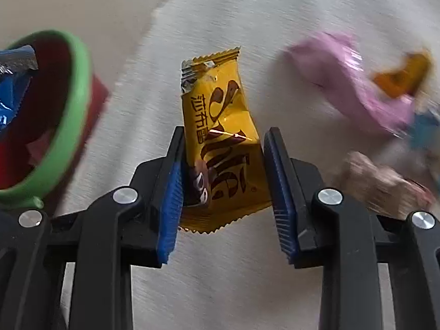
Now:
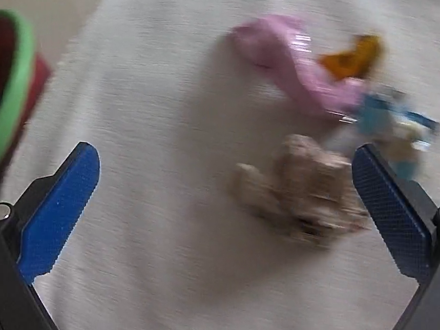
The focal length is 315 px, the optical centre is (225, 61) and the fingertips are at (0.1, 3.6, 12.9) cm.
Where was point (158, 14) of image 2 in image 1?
[212, 32]
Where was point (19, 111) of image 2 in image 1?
[79, 129]
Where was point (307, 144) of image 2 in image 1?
[365, 161]
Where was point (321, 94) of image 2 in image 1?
[376, 112]
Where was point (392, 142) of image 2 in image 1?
out of view
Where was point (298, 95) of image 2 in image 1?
[355, 113]
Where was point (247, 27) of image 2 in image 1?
[302, 46]
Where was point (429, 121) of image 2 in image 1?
out of view
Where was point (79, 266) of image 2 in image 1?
[142, 279]
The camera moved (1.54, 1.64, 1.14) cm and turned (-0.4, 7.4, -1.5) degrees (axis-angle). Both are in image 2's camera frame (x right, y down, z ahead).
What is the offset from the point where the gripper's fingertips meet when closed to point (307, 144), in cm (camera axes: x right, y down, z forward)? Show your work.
Match in image 1: (365, 161)
Lens distortion: too large to triangulate
Depth by eye ≈ 19.8 cm
Right of the camera ≈ 5.4 cm
Down from the camera ≈ 5.5 cm
Offset = (right, down, depth) - fingertips = (5.4, 5.5, 19.8) - (0.1, 3.6, 12.9) = (5.3, 1.9, 6.9) cm
Between the fingers? no
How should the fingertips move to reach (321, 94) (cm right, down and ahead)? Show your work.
Match in image 1: (376, 112)
Lens distortion: too large to triangulate
Depth by eye ≈ 21.6 cm
Right of the camera ≈ 6.8 cm
Down from the camera ≈ 2.3 cm
Offset = (right, down, depth) - fingertips = (6.8, 2.3, 21.6) - (0.1, 3.6, 12.9) = (6.7, -1.3, 8.7) cm
Between the fingers? no
